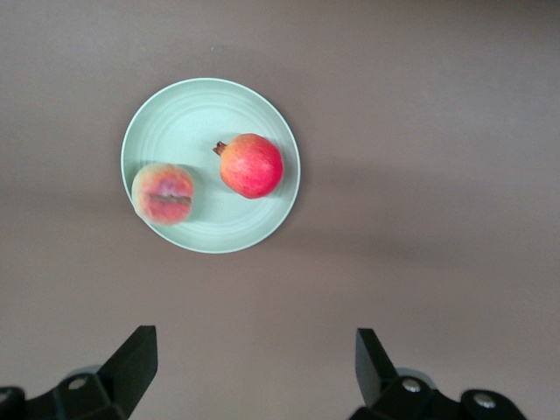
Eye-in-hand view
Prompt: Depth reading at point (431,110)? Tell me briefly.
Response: It's roughly 44.9 centimeters from the lens.

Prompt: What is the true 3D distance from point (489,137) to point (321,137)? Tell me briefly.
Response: It's about 23.4 centimeters.

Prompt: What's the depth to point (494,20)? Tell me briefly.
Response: About 41.9 centimeters.

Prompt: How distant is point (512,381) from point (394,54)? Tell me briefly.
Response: 59.7 centimeters or so.

